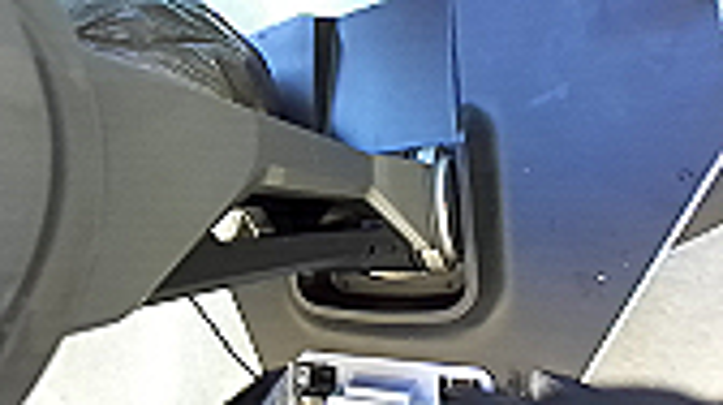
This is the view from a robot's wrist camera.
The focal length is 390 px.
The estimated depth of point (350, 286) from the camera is 48.6 cm.
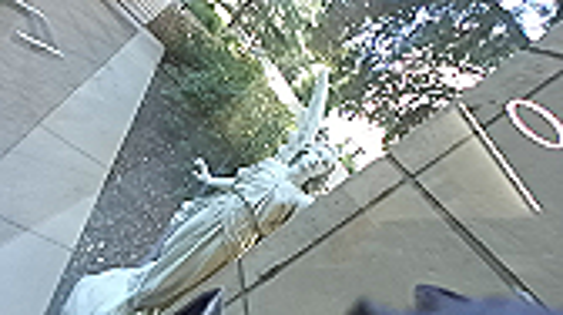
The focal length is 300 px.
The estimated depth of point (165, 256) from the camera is 105.1 cm.
